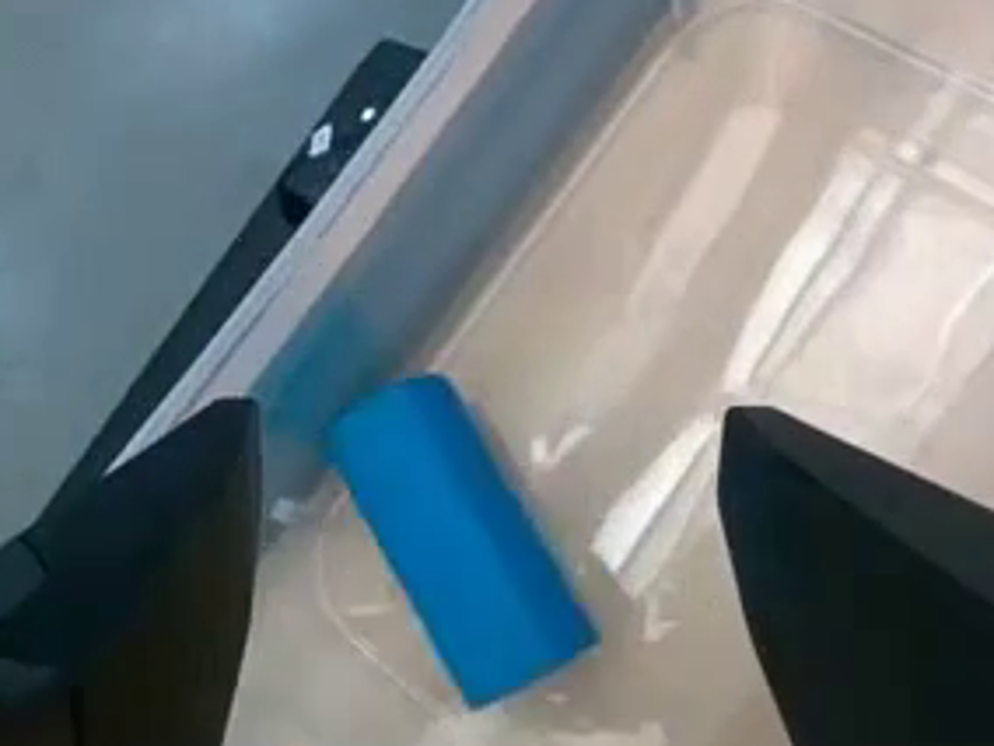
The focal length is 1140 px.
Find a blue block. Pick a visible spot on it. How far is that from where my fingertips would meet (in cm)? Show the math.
Where the fingertips would meet: at (465, 462), depth ≈ 11.0 cm
Blue block: at (460, 541), depth ≈ 21.7 cm
Ahead = object depth - fingertip depth = 21.7 - 11.0 = 10.7 cm
Right of the fingertips ≈ 0.9 cm
Down from the fingertips ≈ 3.4 cm
Straight-line distance = sqrt(ahead^2 + right^2 + down^2) = sqrt(10.7^2 + 0.9^2 + 3.4^2) = 11.3 cm
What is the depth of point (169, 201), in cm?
134.0
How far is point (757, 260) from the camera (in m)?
0.245
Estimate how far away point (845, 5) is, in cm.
25.5
